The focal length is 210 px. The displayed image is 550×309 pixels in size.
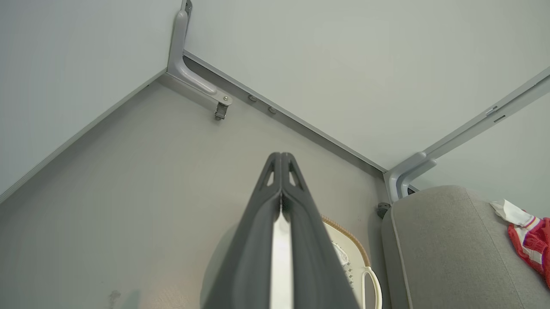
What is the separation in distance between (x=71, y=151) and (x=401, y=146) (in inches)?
39.40

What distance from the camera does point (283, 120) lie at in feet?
2.856

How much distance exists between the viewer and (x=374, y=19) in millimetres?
545

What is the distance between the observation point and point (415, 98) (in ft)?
2.184

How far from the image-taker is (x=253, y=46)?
648 millimetres

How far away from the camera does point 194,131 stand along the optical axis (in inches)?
24.62

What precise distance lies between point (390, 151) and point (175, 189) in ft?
2.544

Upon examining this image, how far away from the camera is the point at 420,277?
1.641 feet

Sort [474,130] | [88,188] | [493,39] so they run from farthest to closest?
[474,130]
[493,39]
[88,188]

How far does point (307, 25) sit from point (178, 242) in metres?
0.640

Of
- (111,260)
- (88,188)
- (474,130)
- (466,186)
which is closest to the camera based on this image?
(111,260)

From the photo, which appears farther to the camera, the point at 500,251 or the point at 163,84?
the point at 163,84

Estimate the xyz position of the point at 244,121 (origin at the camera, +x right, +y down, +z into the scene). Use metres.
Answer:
(-0.109, -0.094, 0.757)

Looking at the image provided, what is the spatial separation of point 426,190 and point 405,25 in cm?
47.8

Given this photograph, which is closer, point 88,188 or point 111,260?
point 111,260

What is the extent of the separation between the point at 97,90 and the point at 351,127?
739mm

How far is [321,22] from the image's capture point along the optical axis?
571 millimetres

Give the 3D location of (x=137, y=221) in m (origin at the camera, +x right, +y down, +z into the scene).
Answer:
(-0.287, 0.154, 0.426)

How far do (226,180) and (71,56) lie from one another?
40.4 cm

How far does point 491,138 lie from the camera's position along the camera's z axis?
2.319 feet

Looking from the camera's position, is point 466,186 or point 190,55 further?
point 466,186

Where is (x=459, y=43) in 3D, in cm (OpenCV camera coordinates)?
(49.9, -28.4, 54.1)

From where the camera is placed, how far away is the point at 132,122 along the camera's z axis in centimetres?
54.9
